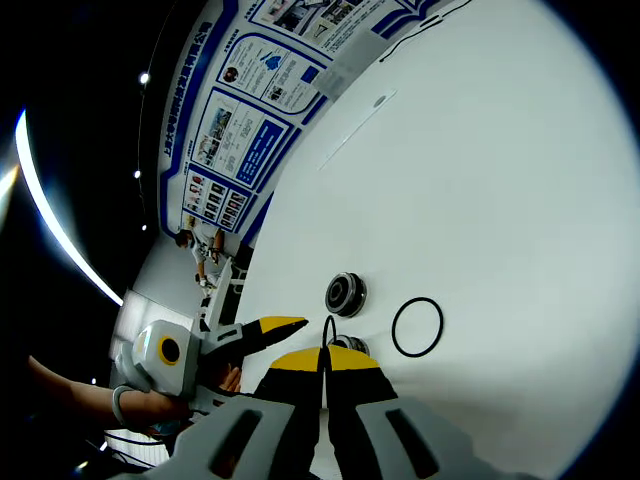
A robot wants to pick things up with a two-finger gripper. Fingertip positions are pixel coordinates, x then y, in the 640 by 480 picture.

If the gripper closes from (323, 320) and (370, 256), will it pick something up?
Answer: Yes

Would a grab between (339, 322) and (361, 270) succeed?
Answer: Yes

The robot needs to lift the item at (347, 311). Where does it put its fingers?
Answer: [[337, 325], [360, 266]]

